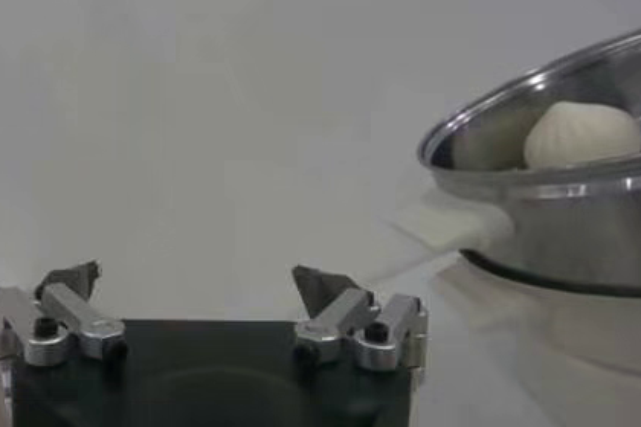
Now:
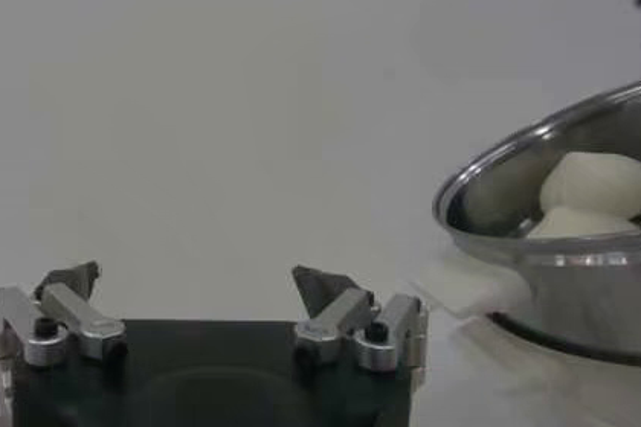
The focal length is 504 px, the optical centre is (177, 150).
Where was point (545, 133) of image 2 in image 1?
[538, 83]
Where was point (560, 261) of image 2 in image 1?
[543, 193]
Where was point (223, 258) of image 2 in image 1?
[204, 213]
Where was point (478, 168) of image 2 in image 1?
[467, 117]
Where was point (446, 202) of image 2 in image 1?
[433, 146]
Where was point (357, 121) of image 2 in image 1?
[345, 77]
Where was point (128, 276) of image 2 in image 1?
[108, 229]
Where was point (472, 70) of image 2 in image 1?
[462, 29]
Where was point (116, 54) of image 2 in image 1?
[100, 0]
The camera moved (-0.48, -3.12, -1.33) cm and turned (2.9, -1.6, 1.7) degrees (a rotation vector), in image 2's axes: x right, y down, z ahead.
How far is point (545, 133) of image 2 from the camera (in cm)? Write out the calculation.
Match in image 1: (538, 83)
Lens distortion: small
With the camera's turn undone = (538, 83) rotated by (-2.9, 1.6, -1.7) degrees = (556, 97)
Parallax in y = 97 - 133 = -36 px
Pixels from centre = 97 - 150 = -53 px
Depth = (focal length * move down - pixels from centre * move ahead) / parallax = (504 * (-3.12) - (-53) * (-1.33)) / (-36) = (-1572.48 - 70.49) / (-36) = -1642.97 / (-36) = 45.6 cm
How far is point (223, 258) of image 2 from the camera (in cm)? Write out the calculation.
Match in image 1: (204, 213)
Lens distortion: small
With the camera's turn undone = (204, 213) rotated by (-2.9, 1.6, -1.7) degrees = (221, 238)
Parallax in y = 238 - 258 = -20 px
Pixels from centre = 238 - 150 = 88 px
Depth = (focal length * move down - pixels from centre * move ahead) / parallax = (504 * (-3.12) - 88 * (-1.33)) / (-20) = (-1572.48 - (-117.04)) / (-20) = -1455.44 / (-20) = 72.8 cm
